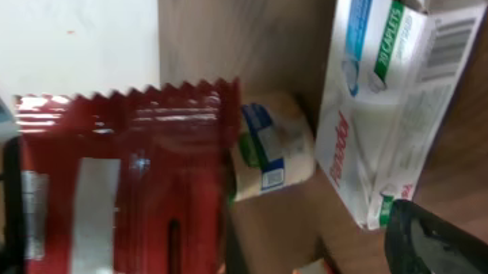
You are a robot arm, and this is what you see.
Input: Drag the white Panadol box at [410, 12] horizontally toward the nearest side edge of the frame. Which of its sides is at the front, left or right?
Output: right
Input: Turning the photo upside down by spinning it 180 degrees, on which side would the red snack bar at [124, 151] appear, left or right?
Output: right
